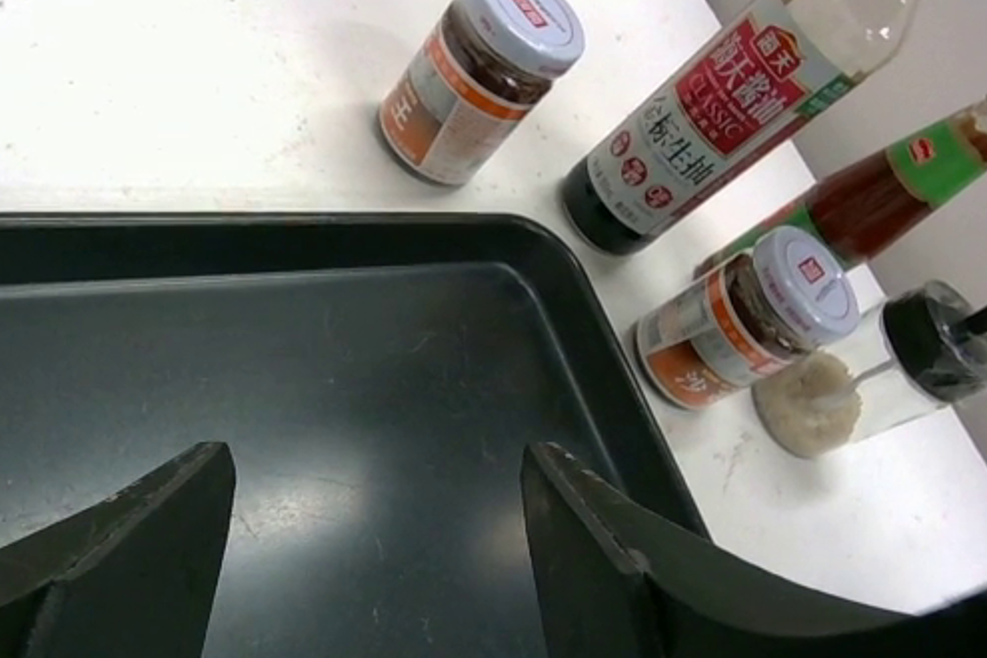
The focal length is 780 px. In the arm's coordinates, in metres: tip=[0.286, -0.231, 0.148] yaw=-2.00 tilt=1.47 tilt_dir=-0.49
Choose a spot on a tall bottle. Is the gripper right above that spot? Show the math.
Tall bottle: at (736, 103)
Going straight down, the gripper lands at: (172, 624)
Gap right in the image ≈ 0.198 m
Gap up in the image ≈ 0.242 m
Image right, in the arm's axes = (cos(yaw), sin(yaw)) = (cos(-2.00), sin(-2.00)) = (-0.416, -0.909)
Image up, in the arm's axes = (-sin(yaw), cos(yaw)) = (0.909, -0.416)
Move = gap right × image right + gap up × image up = 0.198 × (-0.416, -0.909) + 0.242 × (0.909, -0.416) = (0.138, -0.281) m
Goal = tip + move = (0.286, -0.231) + (0.138, -0.281) = (0.424, -0.512) m
Distance to move = √(0.138² + (-0.281)²) = 0.313 m
Lined up (within 0.02 m)? 0.313 ≥ 0.02, so no
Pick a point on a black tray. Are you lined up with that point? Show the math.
Black tray: at (172, 383)
Going straight down, the gripper lands at: (172, 624)
Gap right in the image ≈ -0.014 m
Gap up in the image ≈ 0.085 m
Image right, in the arm's axes = (cos(yaw), sin(yaw)) = (cos(-2.00), sin(-2.00)) = (-0.416, -0.909)
Image up, in the arm's axes = (-sin(yaw), cos(yaw)) = (0.909, -0.416)
Move = gap right × image right + gap up × image up = -0.014 × (-0.416, -0.909) + 0.085 × (0.909, -0.416) = (0.083, -0.023) m
Goal = tip + move = (0.286, -0.231) + (0.083, -0.023) = (0.369, -0.254) m
Distance to move = √(0.083² + (-0.023)²) = 0.086 m
Lined up (within 0.02 m)? 0.086 ≥ 0.02, so no
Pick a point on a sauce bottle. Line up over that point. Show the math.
Sauce bottle: at (894, 183)
Going straight down, the gripper lands at: (172, 624)
Gap right in the image ≈ 0.305 m
Gap up in the image ≈ 0.234 m
Image right, in the arm's axes = (cos(yaw), sin(yaw)) = (cos(-2.00), sin(-2.00)) = (-0.416, -0.909)
Image up, in the arm's axes = (-sin(yaw), cos(yaw)) = (0.909, -0.416)
Move = gap right × image right + gap up × image up = 0.305 × (-0.416, -0.909) + 0.234 × (0.909, -0.416) = (0.086, -0.375) m
Goal = tip + move = (0.286, -0.231) + (0.086, -0.375) = (0.372, -0.606) m
Distance to move = √(0.086² + (-0.375)²) = 0.385 m
Lined up already (within 0.02 m)? 0.385 ≥ 0.02, so no
